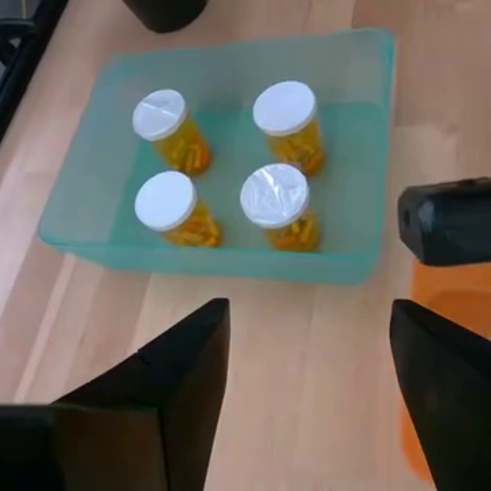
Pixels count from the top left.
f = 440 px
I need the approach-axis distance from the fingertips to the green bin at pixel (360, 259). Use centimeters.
Still 15.0 cm.
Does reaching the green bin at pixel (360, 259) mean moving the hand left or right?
That's right.
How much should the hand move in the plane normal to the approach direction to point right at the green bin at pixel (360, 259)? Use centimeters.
It's 4.4 cm to the right and 4.1 cm down.
